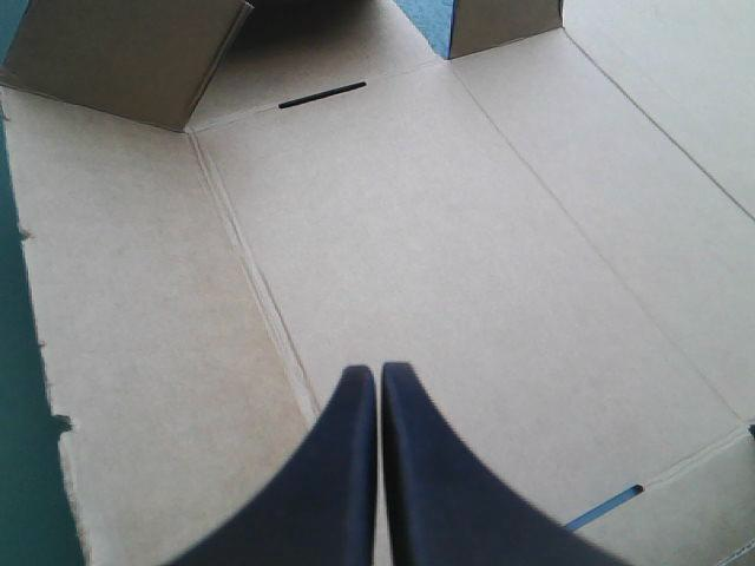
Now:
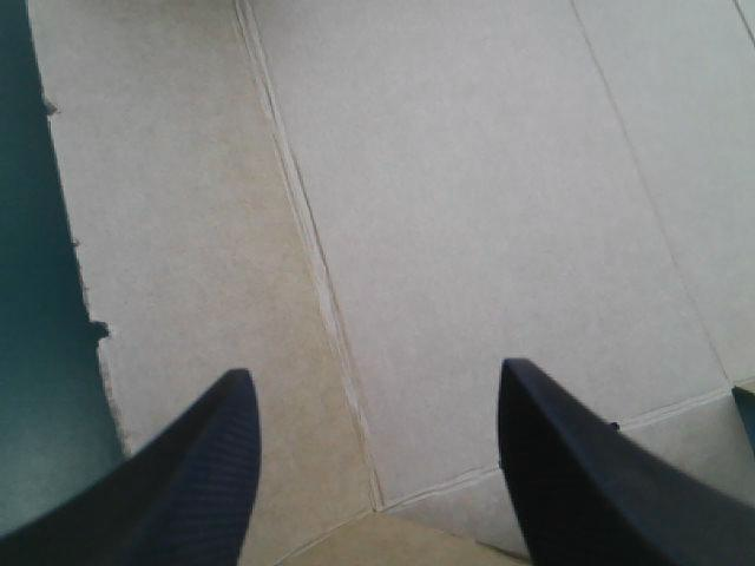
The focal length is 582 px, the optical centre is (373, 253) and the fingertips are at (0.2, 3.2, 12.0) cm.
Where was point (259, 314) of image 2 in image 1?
[234, 411]
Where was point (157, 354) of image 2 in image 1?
[123, 448]
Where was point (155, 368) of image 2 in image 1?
[120, 462]
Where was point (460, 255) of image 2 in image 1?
[435, 337]
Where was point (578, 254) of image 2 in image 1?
[551, 319]
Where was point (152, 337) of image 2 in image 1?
[118, 432]
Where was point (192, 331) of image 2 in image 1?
[162, 426]
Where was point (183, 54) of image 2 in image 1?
[152, 196]
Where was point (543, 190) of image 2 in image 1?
[502, 268]
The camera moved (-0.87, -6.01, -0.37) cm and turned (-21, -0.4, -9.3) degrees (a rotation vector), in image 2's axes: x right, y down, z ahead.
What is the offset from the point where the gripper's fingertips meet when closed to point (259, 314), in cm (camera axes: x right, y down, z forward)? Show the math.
Match in image 1: (234, 411)
Lens distortion: small
Without the rotation = (234, 411) rotated by (21, 0.4, 9.3) degrees = (236, 171)
Disparity in y = 171 - 314 = -143 px
Pixels from centre = 171 - 253 = -82 px
Depth = (focal length * move down - pixels from centre * move ahead) / disparity = (582 * (-6.01) - (-82) * (-0.37)) / (-143) = (-3497.82 - 30.34) / (-143) = -3528.16 / (-143) = 24.7 cm
Right of the camera = (x - centre x) * depth / focal length = (259 - 373) * 24.7 / 582 = -4.8 cm
Down from the camera = (y - centre y) * depth / focal length = (314 - 253) * 24.7 / 582 = 2.6 cm
From the fingertips = (right, down, depth) - fingertips = (-4.8, 2.6, 24.7) - (0.2, 3.2, 12.0) = (-5.0, -0.6, 12.7) cm
Between the fingers? no
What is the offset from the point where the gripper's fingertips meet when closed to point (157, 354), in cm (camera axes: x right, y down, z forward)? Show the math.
Match in image 1: (123, 448)
Lens distortion: small
Without the rotation = (123, 448) rotated by (21, 0.4, 9.3) degrees = (127, 188)
Disparity in y = 188 - 354 = -166 px
Pixels from centre = 188 - 253 = -65 px
Depth = (focal length * move down - pixels from centre * move ahead) / disparity = (582 * (-6.01) - (-65) * (-0.37)) / (-166) = (-3497.82 - 24.05) / (-166) = -3521.87 / (-166) = 21.2 cm
Right of the camera = (x - centre x) * depth / focal length = (157 - 373) * 21.2 / 582 = -7.9 cm
Down from the camera = (y - centre y) * depth / focal length = (354 - 253) * 21.2 / 582 = 3.7 cm
From the fingertips = (right, down, depth) - fingertips = (-7.9, 3.7, 21.2) - (0.2, 3.2, 12.0) = (-8.1, 0.5, 9.2) cm
Between the fingers? no
